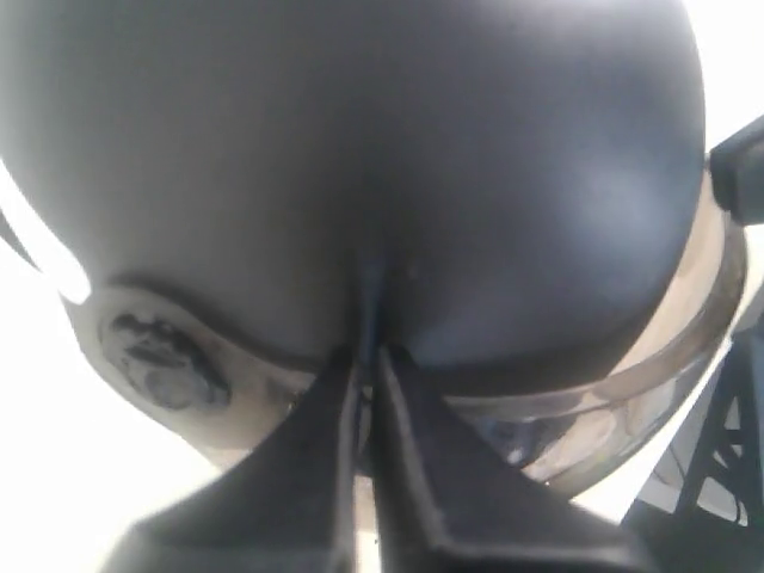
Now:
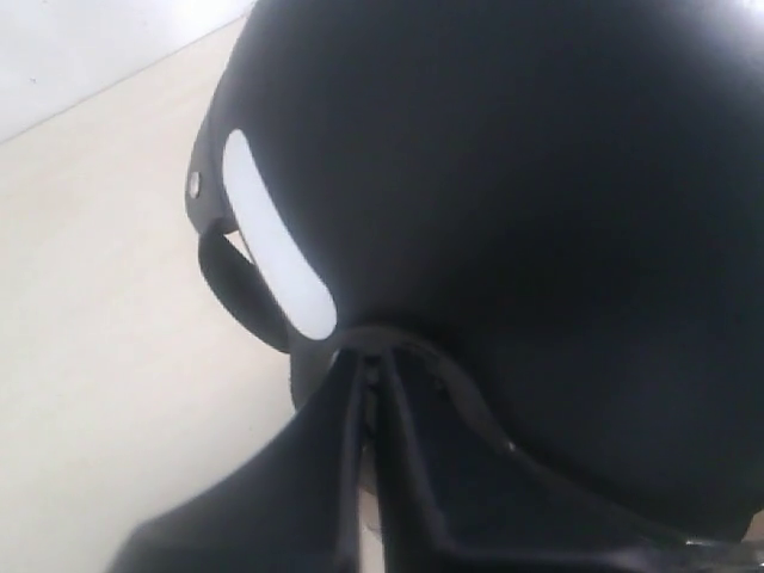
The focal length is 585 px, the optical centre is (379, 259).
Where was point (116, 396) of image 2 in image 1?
out of view
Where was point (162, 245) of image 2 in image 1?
out of view
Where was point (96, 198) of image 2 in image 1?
out of view
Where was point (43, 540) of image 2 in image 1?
out of view
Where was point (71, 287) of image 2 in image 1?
out of view
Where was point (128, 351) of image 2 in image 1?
out of view
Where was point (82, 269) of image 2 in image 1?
out of view
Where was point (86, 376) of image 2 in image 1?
out of view
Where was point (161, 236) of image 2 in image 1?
out of view
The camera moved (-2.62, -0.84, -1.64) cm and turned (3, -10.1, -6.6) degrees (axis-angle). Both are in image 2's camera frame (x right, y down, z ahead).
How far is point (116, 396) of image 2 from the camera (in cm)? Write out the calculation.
In image 1: out of view, so can't triangulate
Estimated depth ≈ 48.7 cm
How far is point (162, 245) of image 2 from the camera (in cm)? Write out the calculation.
In image 1: out of view, so can't triangulate
Estimated depth ≈ 54.1 cm
